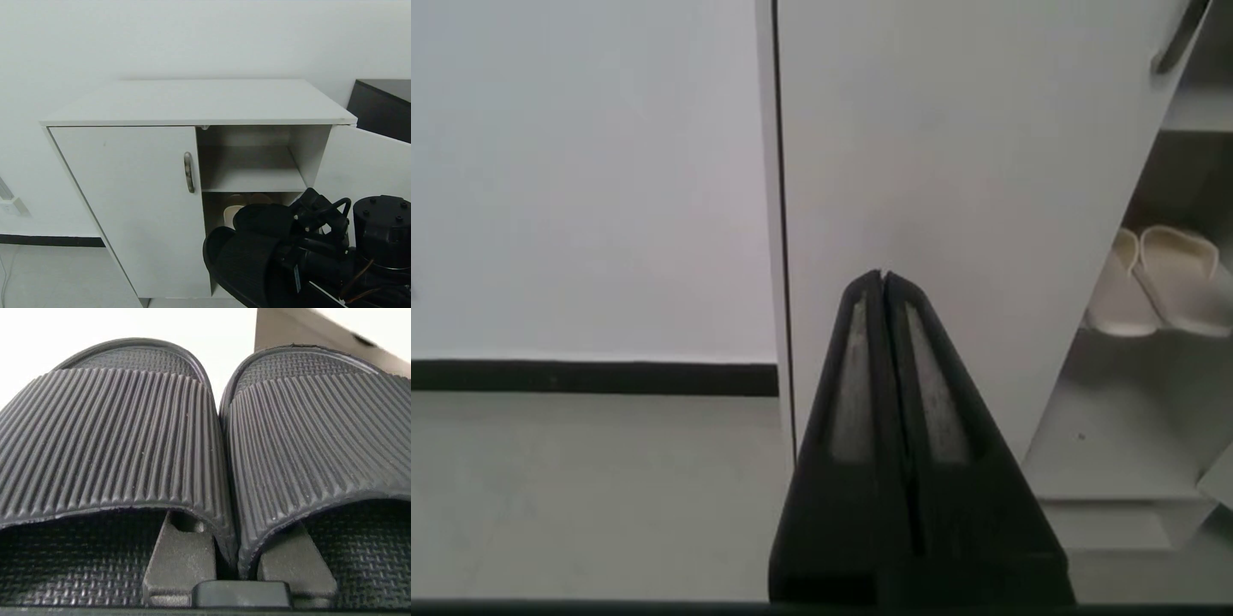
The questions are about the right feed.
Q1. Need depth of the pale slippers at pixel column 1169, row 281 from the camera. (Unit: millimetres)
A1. Around 632 millimetres.

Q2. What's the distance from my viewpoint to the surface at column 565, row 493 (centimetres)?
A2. Around 86.5 centimetres.

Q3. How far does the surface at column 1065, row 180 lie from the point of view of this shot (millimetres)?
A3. Around 407 millimetres.

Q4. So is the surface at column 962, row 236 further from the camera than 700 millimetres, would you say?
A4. No.

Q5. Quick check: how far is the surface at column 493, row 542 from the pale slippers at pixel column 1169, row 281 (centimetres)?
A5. Around 95.9 centimetres.

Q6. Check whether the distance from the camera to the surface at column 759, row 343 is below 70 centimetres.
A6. No.

